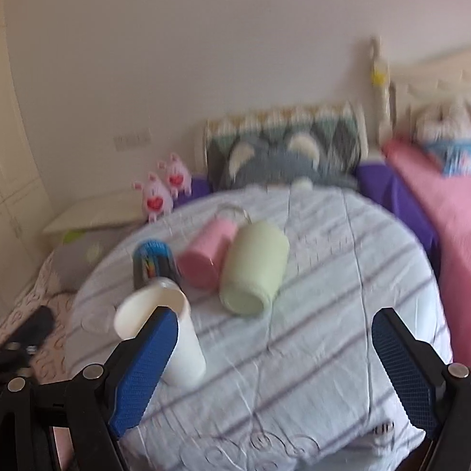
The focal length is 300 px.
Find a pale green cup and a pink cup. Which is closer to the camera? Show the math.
Pale green cup: at (252, 268), depth ≈ 33.1 cm
Pink cup: at (207, 256), depth ≈ 37.1 cm
Comparison: 33.1 < 37.1
Closer: pale green cup
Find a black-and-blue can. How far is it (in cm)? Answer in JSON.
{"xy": [153, 263], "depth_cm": 36.3}
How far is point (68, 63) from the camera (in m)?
1.218
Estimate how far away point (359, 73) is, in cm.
115.8
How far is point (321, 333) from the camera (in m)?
0.298
